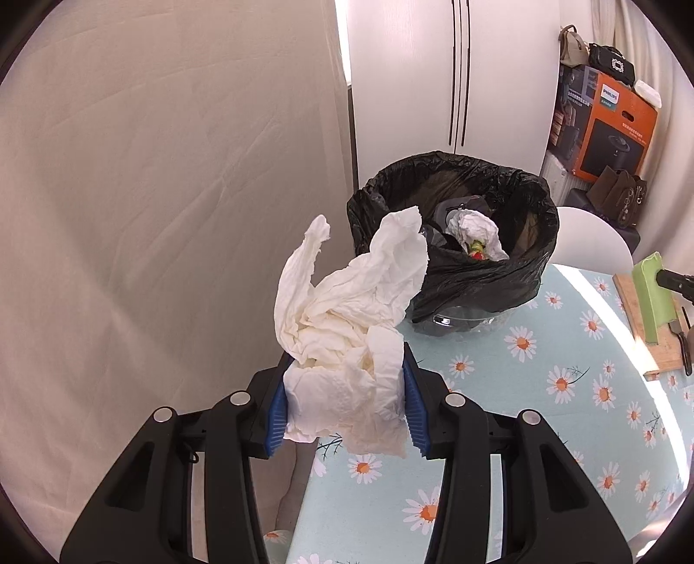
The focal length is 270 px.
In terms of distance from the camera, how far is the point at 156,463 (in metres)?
0.04

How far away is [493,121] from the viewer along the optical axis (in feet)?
3.09

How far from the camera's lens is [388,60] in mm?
856

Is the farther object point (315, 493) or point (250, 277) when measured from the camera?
point (250, 277)

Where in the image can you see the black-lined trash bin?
(456, 242)

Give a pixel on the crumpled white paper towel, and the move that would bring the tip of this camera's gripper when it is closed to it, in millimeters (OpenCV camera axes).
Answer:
[347, 347], offset (1, -10, -31)

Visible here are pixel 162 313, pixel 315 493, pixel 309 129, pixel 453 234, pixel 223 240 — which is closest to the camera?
pixel 315 493

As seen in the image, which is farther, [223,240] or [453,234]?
[223,240]

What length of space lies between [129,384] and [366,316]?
30.2 cm

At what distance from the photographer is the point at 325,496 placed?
23.6cm

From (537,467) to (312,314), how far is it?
0.09 metres

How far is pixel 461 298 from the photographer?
0.777 feet

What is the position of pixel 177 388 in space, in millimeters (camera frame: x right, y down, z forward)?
(-238, 149, 300)

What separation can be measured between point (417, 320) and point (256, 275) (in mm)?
341

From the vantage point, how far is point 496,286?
0.726ft

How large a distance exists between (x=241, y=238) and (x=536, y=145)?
1372mm

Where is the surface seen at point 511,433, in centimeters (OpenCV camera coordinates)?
(5.2, 4.8, 6.3)

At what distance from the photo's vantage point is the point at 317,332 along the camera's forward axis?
100 millimetres

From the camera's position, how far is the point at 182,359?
316mm
